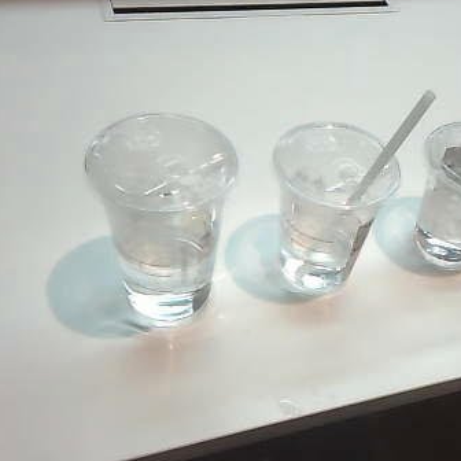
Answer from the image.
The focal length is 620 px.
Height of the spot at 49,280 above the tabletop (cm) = 0
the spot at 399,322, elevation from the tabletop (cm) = 0
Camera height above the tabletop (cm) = 42
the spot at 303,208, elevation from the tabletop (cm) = 10
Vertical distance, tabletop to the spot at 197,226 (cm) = 12
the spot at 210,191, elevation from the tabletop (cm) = 14
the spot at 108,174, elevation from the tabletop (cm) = 15
